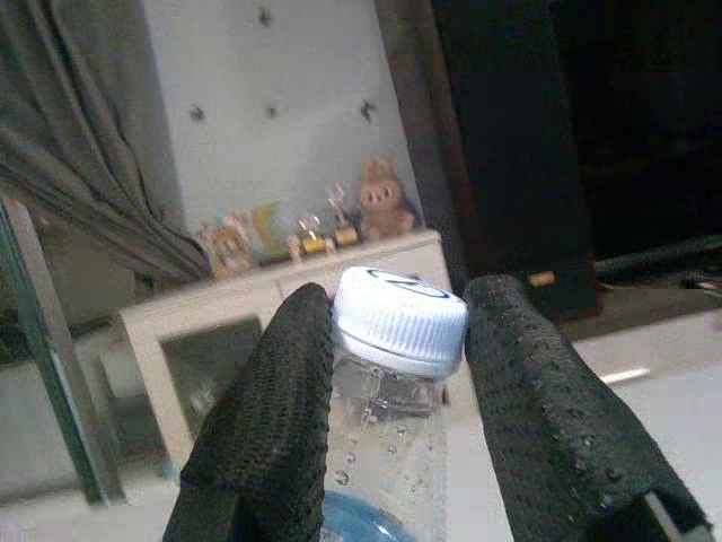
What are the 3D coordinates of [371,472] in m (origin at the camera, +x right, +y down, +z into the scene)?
(0.002, 0.045, 0.104)

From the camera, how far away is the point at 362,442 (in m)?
0.103

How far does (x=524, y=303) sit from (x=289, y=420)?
0.049 meters

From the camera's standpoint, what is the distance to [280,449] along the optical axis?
0.058 meters

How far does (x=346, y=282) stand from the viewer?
10.1 centimetres

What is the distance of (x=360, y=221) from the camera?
1225mm

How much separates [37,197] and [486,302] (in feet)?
4.562

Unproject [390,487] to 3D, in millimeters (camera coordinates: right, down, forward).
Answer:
(6, 49, 105)

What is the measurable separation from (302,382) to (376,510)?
55 mm

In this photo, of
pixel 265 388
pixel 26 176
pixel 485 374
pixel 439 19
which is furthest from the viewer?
pixel 26 176

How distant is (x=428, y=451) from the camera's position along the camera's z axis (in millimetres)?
105

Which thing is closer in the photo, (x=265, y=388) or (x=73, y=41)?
(x=265, y=388)

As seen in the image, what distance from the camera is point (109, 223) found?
1184 millimetres

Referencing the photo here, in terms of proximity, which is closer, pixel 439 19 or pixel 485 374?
pixel 485 374

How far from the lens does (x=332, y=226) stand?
1.210 m

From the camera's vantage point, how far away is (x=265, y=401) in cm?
6.3

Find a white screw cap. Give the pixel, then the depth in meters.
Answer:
[397, 322], 0.091 meters

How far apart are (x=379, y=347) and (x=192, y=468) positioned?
43mm
